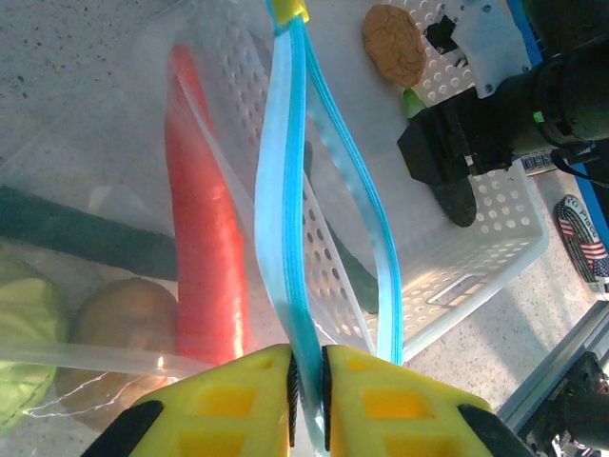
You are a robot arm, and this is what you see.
For the dark cucumber near (x=76, y=233) to get to the light-blue zipper near (x=285, y=190), it must be dragged across the image to the right.
toward the light-blue zipper near (x=285, y=190), the camera-relative depth direction for the dark cucumber near (x=76, y=233): closer
